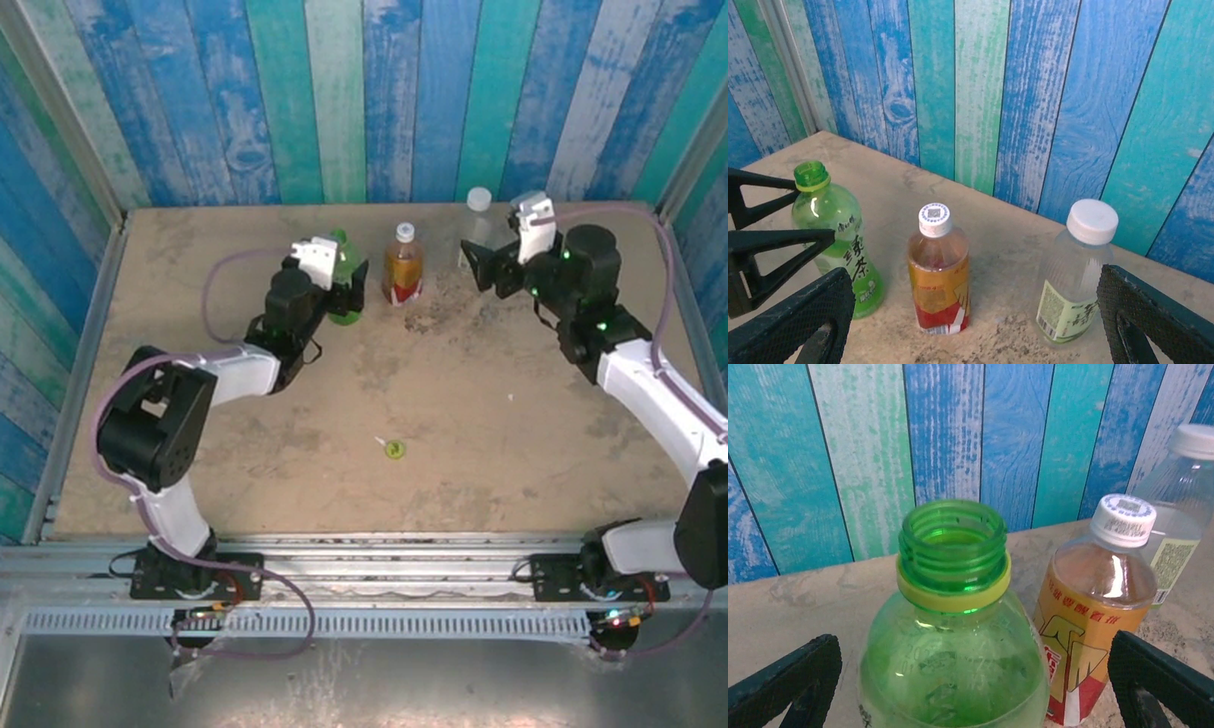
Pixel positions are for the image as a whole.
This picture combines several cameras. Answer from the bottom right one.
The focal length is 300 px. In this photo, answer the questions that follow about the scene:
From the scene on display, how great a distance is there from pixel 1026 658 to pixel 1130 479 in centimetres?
53.5

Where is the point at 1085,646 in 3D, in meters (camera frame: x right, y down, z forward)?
(0.069, 0.061, 0.181)

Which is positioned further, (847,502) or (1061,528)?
(1061,528)

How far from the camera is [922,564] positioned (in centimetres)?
6.9

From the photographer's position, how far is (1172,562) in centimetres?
27.0

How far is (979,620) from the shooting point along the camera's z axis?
77 millimetres

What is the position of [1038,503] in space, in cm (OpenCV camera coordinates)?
(10.8, -7.0, 48.2)

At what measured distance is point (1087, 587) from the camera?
0.545ft

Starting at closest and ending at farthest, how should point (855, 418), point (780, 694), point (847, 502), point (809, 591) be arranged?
1. point (780, 694)
2. point (855, 418)
3. point (809, 591)
4. point (847, 502)

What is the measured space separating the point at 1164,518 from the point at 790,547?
0.42 meters

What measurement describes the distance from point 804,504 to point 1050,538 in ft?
1.13

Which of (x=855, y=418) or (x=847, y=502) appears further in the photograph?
(x=847, y=502)

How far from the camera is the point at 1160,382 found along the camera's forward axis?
44.0 cm

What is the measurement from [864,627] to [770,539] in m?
0.17

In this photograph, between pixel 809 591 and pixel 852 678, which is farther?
pixel 809 591

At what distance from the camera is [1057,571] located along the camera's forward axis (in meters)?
0.18

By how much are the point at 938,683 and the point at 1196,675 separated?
0.06 m

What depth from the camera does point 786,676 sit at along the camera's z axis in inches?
2.69

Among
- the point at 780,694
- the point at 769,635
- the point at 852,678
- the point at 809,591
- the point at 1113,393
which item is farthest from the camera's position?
the point at 1113,393

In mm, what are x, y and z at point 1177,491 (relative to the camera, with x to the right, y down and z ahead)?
(170, -46, 244)

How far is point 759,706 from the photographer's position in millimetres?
60

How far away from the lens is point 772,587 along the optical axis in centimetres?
35.5

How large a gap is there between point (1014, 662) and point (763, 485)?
364 mm
